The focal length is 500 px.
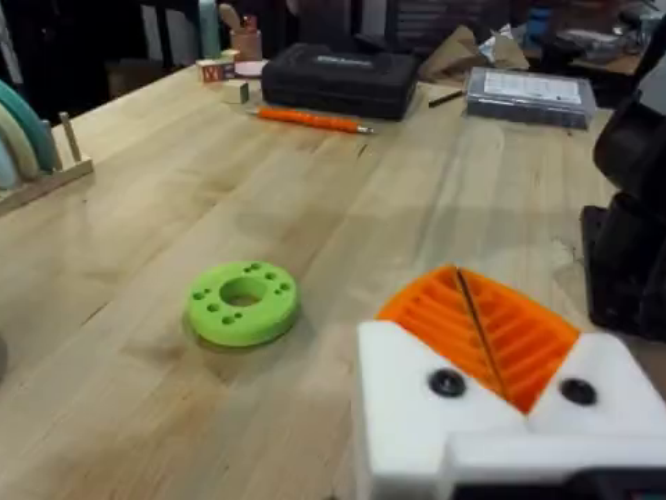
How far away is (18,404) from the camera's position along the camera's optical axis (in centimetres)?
33.3

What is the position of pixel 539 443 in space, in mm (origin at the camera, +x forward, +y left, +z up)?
(88, -36, -34)

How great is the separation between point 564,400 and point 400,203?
46.8cm

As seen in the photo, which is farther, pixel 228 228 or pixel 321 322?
pixel 228 228

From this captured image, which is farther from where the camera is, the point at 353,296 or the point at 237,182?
the point at 237,182

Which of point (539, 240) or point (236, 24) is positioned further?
point (236, 24)

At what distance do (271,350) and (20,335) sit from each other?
191mm

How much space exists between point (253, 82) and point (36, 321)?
620 millimetres

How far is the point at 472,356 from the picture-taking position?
0.132 m

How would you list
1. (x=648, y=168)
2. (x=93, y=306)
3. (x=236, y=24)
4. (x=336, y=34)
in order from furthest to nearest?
(x=336, y=34) > (x=236, y=24) > (x=93, y=306) > (x=648, y=168)

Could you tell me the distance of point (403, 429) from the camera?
10.2cm

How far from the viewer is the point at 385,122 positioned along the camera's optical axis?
769 millimetres

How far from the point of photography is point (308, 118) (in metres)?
0.741

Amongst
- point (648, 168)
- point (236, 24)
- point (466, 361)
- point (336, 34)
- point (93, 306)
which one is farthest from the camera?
point (336, 34)

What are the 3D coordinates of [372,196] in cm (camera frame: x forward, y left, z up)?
(57.9, -4.5, 6.1)

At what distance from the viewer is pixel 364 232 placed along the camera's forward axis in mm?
518

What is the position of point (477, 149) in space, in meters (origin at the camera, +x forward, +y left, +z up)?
(0.703, -0.202, 0.140)

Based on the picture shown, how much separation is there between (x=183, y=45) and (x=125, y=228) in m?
1.831

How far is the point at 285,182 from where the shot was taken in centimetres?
60.0

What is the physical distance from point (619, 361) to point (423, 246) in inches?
15.01

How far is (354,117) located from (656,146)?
1.626ft

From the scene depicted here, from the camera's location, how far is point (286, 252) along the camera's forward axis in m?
0.483

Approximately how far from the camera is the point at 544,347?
0.134 meters
